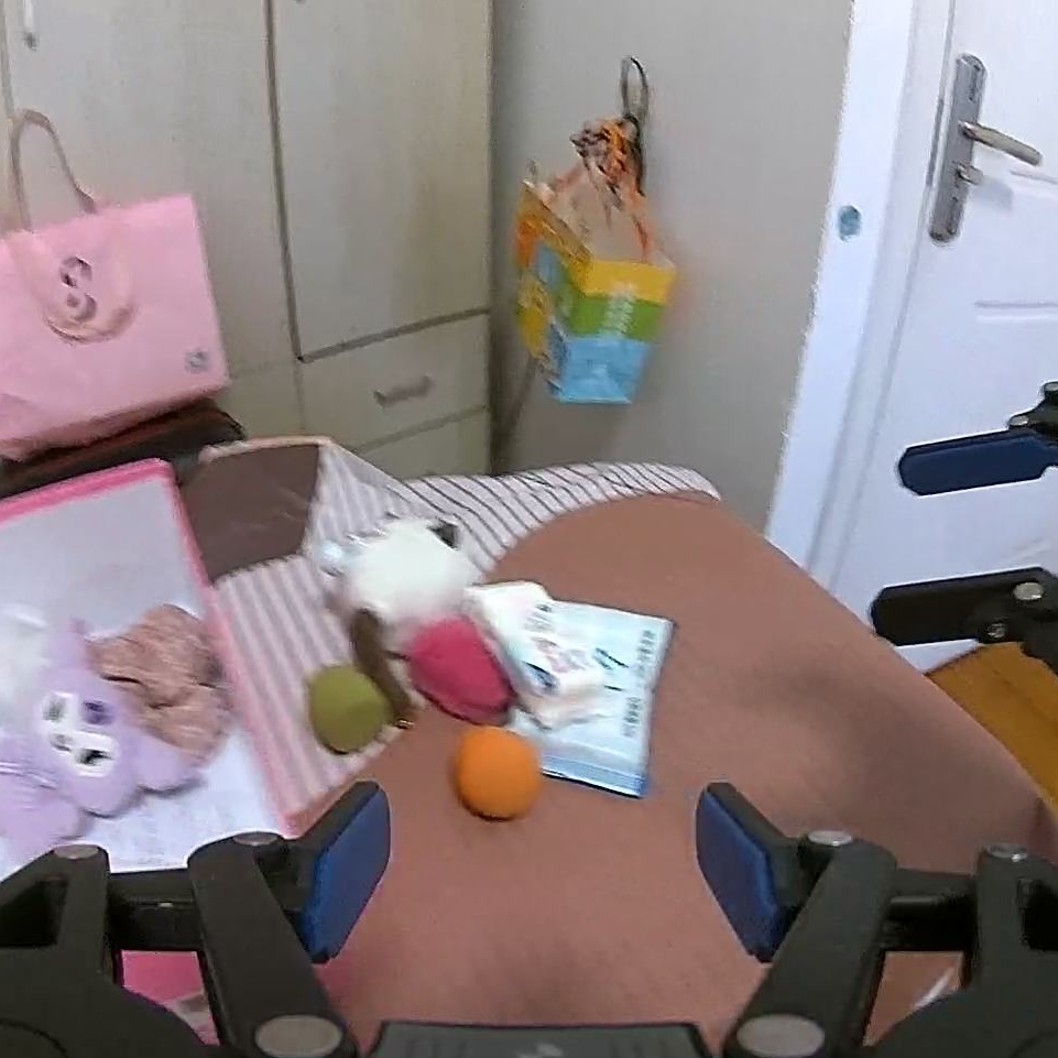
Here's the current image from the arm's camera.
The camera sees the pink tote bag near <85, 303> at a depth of 32 inches.
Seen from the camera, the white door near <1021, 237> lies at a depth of 32 inches.
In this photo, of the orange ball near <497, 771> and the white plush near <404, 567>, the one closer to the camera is the orange ball.
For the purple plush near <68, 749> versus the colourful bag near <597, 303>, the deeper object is the colourful bag.
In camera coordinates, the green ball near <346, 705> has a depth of 15 inches.
